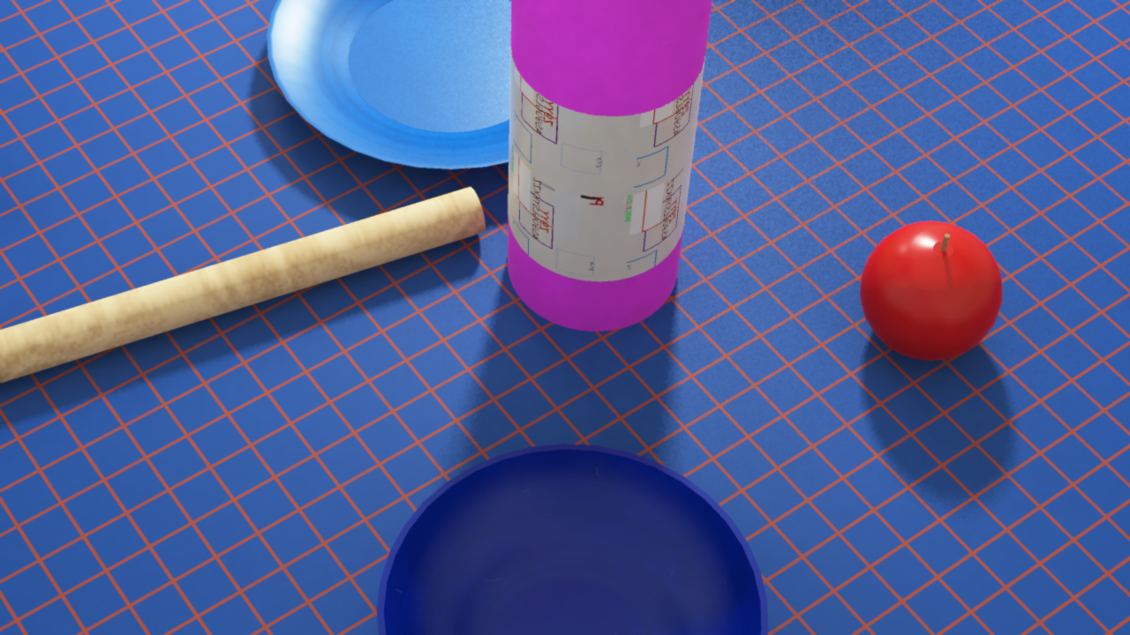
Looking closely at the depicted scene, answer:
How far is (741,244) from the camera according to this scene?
992 millimetres

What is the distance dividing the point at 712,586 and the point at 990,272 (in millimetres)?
210

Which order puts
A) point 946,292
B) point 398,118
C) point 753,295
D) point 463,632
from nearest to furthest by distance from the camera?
point 463,632 < point 946,292 < point 753,295 < point 398,118

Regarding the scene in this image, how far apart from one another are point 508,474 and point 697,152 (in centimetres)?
25.5

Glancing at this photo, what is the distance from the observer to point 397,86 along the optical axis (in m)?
1.049

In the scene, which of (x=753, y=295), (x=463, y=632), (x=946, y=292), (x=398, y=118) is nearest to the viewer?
(x=463, y=632)

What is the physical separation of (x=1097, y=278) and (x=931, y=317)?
0.132m

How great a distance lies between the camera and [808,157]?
103.2 centimetres

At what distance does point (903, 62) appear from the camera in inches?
42.51

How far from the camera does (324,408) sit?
92.0cm

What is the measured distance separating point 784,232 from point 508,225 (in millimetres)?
150

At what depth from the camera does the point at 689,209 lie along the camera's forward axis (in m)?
1.006

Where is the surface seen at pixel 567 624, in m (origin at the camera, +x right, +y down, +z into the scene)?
(0.001, 0.137, 0.847)

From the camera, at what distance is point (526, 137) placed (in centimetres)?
86.9

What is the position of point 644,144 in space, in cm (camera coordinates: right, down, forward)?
(3.6, -7.8, 85.0)

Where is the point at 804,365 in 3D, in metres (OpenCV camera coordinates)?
(0.119, 0.024, 0.945)

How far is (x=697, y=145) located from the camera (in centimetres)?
103.4

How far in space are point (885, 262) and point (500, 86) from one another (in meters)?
0.253

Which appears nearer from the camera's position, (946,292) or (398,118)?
(946,292)

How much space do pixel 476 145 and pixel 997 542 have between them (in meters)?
0.342

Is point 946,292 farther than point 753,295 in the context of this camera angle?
No

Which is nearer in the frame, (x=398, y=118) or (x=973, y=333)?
(x=973, y=333)

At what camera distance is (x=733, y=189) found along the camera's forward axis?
40.00 inches
